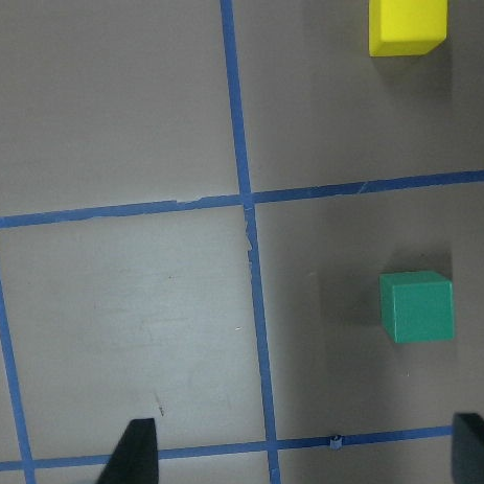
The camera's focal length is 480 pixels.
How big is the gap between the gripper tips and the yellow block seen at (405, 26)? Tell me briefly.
Looks like 12.6in.
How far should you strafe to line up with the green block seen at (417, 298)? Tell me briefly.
Roughly 4.4in to the right.
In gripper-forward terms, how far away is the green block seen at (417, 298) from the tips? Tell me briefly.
About 9.3in, forward only.
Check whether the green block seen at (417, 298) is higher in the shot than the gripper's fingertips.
Yes.
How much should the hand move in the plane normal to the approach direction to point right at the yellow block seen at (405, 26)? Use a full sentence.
It's 3.6in to the right and 8.0in up in the gripper's frame.
